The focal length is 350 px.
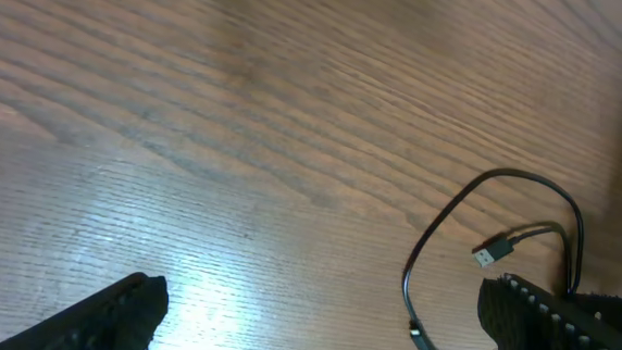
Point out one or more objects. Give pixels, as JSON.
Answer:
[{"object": "black cable", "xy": [502, 172]}]

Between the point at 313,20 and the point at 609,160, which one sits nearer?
the point at 313,20

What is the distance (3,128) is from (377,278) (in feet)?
0.873

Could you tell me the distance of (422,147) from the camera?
0.885 feet

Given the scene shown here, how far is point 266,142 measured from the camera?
24.1 centimetres

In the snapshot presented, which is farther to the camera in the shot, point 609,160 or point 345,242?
point 609,160

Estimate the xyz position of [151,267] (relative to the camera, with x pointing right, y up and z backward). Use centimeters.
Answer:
(-10.7, -6.2, -24.2)

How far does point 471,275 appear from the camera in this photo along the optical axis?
0.309 m

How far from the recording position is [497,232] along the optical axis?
306 mm

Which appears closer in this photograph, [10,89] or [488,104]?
[10,89]

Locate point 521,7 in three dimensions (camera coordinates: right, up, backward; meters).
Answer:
(0.164, 0.131, -0.263)

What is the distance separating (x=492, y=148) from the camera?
0.935ft

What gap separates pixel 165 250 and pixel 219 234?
0.118 ft

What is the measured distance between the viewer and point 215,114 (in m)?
0.229

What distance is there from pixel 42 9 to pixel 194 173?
120mm

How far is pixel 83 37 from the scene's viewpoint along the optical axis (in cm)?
20.3

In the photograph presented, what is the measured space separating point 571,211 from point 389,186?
19.5cm

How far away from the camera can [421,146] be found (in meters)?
0.269
